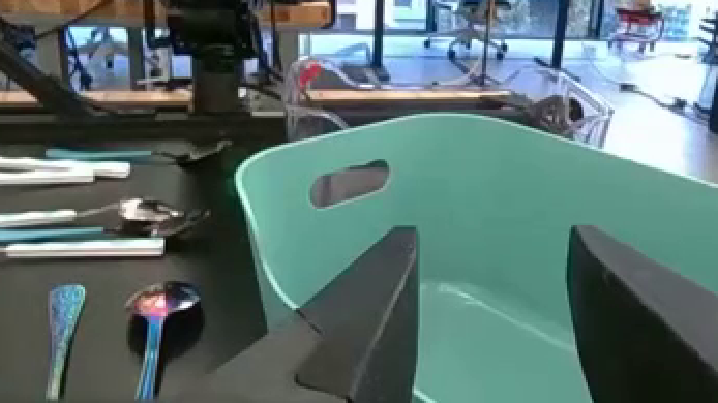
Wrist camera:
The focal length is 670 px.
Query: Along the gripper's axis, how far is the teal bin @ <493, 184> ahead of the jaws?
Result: 11.6 in.
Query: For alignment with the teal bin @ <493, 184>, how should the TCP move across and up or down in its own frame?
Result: Right by 0.8 in / down by 4.7 in.
